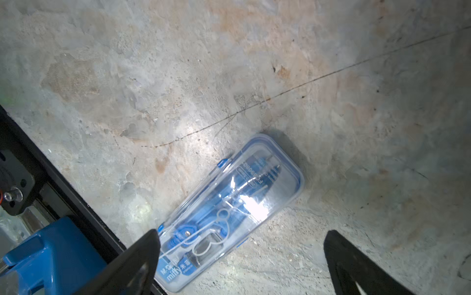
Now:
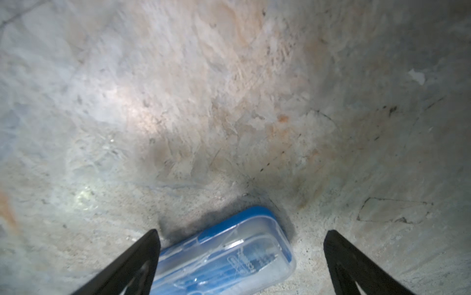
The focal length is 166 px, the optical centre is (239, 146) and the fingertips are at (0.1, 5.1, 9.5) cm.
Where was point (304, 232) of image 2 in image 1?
[396, 274]
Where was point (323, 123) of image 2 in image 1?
[418, 178]
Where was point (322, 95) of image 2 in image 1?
[417, 158]
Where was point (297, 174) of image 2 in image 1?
[392, 217]
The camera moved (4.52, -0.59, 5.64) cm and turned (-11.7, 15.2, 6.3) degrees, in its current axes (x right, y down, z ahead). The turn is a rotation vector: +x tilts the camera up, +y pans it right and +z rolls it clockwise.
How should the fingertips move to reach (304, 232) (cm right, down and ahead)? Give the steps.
Same point in image 1: (396, 274)
Lens distortion: small, but non-square pixels can throw off triangulation
Estimated depth ≈ 11.6 cm
Right of the camera ≈ 4.5 cm
Down from the camera ≈ 5.6 cm
Offset = (right, down, depth) - fingertips = (4.5, 5.6, 11.6) - (0.1, 5.1, 9.5) = (4.4, 0.5, 2.1) cm
Is that point where the fingertips would close? no
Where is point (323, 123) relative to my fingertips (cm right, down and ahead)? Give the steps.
Same point in image 1: (418, 178)
Lens distortion: small
With the camera's turn undone = (418, 178) rotated by (11.7, -15.2, -6.3) degrees = (342, 127)
Parallax in x = 342 - 323 = 19 px
Pixels from centre = 342 - 239 = 103 px
Depth = (focal length * move right - pixels from centre * move ahead) / parallax = (166 * 4.52 - 103 * 5.64) / 19 = (750.32 - 580.92) / 19 = 169.4 / 19 = 8.9 cm
Right of the camera = (x - centre x) * depth / focal length = (323 - 239) * 8.9 / 166 = 4.5 cm
Down from the camera = (y - centre y) * depth / focal length = (123 - 146) * 8.9 / 166 = -1.2 cm
Offset = (right, down, depth) - fingertips = (4.5, -1.2, 8.9) - (0.1, 5.1, 9.5) = (4.4, -6.3, -0.6) cm
Is that point where the fingertips would close? no
